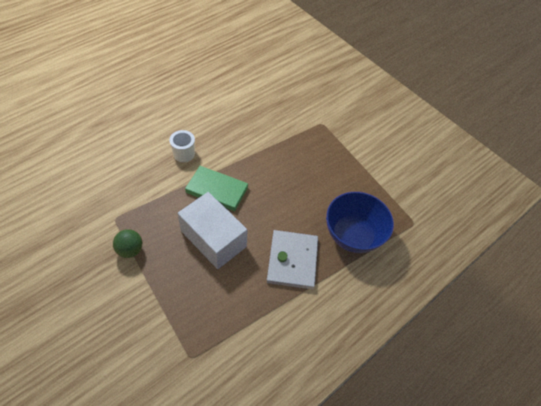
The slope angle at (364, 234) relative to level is 0 degrees.
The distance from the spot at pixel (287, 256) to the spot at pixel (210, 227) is 0.111m.
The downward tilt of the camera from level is 56 degrees.
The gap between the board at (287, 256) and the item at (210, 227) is 0.035m.
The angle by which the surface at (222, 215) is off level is 0 degrees.
